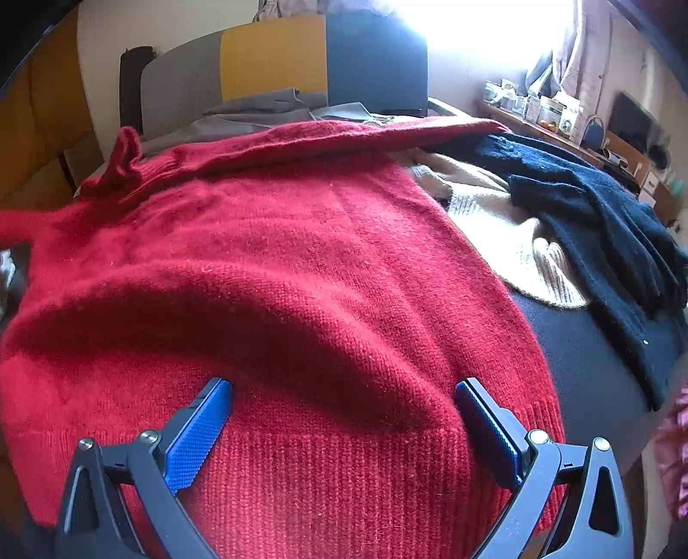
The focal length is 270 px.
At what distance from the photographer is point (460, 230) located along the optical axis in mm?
174

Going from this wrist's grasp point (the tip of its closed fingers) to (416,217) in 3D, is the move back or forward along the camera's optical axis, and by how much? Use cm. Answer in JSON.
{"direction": "forward", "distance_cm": 5.6}

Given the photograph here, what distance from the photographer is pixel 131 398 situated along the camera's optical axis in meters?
0.102

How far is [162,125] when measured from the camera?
68.3cm

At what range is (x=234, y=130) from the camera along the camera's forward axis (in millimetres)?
595

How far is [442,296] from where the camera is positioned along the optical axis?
0.140m

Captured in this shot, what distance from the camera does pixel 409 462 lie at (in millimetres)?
90

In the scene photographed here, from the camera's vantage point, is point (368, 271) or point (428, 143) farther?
point (428, 143)

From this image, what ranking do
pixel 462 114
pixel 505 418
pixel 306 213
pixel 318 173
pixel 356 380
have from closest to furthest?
pixel 505 418
pixel 356 380
pixel 306 213
pixel 318 173
pixel 462 114

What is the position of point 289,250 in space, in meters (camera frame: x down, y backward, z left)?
(-0.031, -0.153, 0.032)

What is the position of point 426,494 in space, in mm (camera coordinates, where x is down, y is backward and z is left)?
(77, -82, -33)

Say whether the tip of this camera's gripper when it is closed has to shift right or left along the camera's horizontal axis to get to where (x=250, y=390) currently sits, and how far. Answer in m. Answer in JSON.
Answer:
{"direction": "left", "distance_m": 0.043}

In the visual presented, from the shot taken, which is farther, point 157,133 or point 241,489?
point 157,133

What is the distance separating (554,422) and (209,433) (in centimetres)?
15.6

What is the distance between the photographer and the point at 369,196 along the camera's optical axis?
204 mm

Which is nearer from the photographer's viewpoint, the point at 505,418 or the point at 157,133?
the point at 505,418

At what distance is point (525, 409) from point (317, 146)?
0.266 metres

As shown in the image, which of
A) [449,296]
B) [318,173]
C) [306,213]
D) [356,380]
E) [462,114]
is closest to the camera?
[356,380]

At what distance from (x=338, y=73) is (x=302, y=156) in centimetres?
76.9

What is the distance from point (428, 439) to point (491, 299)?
0.089m

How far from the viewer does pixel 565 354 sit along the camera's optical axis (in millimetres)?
127

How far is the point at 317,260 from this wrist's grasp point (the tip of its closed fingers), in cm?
6.5

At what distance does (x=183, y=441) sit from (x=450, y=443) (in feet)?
0.328

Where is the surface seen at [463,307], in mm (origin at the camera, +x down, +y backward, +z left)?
(3, -135, -66)

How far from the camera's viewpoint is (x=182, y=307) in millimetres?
122

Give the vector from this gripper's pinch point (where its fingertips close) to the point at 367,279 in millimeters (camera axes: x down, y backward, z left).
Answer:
(-49, -15, -12)

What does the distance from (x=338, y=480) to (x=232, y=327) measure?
0.085 m
